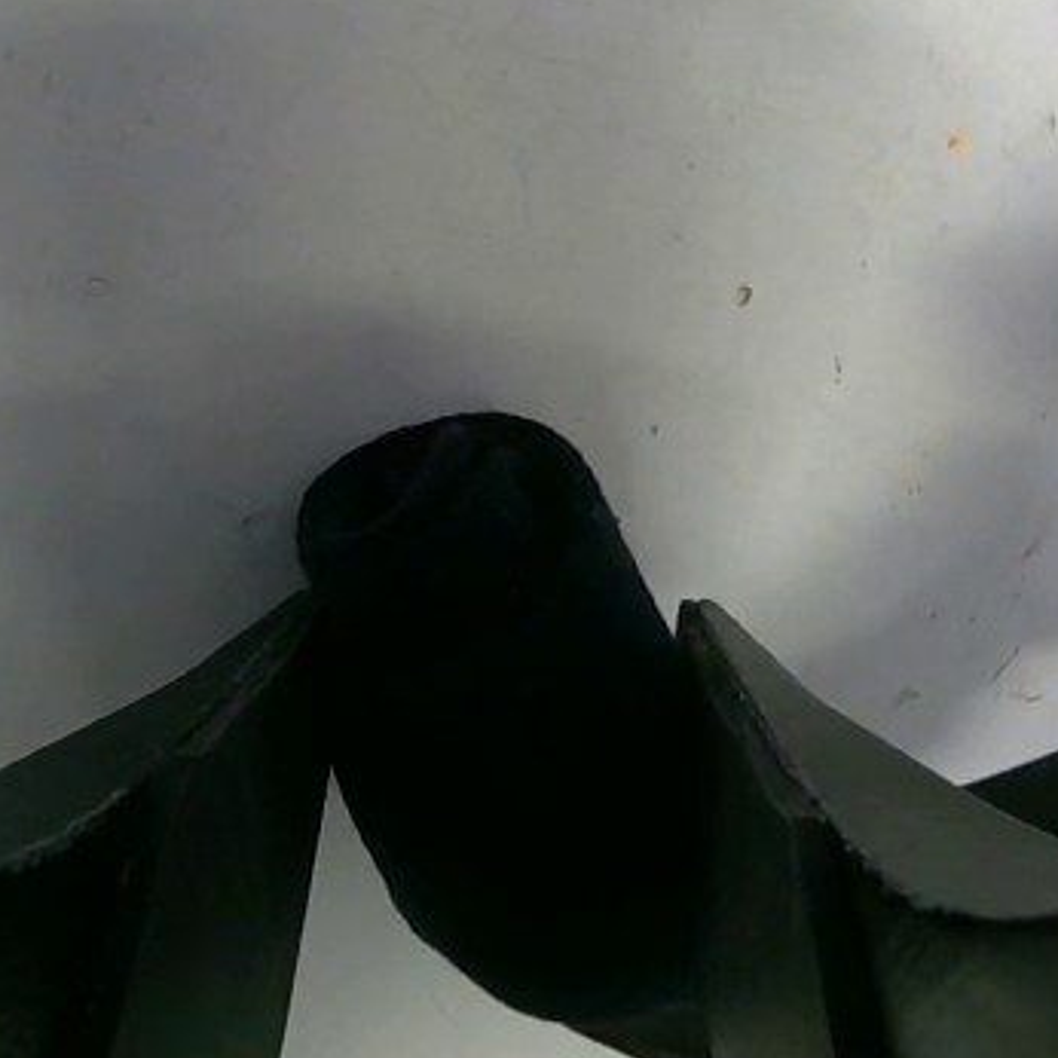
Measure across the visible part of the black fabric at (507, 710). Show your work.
Physical size ≈ 7.2 cm
Edges: (428, 422), (592, 1021)
Size in the image = √((592 - 428)² + (1021 - 422)²) = 621 px
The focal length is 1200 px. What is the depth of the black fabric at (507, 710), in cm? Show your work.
Distance from the camera = focal length · physical size / size in the image = 1200 · 7.2 / 621 = 13.9 cm
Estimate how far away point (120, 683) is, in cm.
14.2
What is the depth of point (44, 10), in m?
0.110
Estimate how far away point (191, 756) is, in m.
0.092
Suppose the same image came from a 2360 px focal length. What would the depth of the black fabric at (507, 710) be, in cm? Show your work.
Distance from the camera = focal length · physical size / size in the image = 2360 · 7.2 / 621 = 27.4 cm
